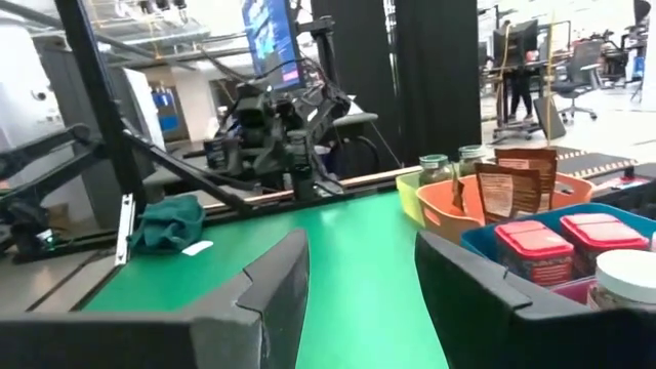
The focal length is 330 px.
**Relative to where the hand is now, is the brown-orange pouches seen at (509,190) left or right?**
right

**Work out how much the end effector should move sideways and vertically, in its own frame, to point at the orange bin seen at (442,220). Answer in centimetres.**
right: 13.0 and down: 13.6

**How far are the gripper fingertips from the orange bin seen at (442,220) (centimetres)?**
34.3

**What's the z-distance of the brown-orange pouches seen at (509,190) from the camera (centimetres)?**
44.0

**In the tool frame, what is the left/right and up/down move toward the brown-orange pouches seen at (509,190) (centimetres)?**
right: 22.6 and down: 10.4

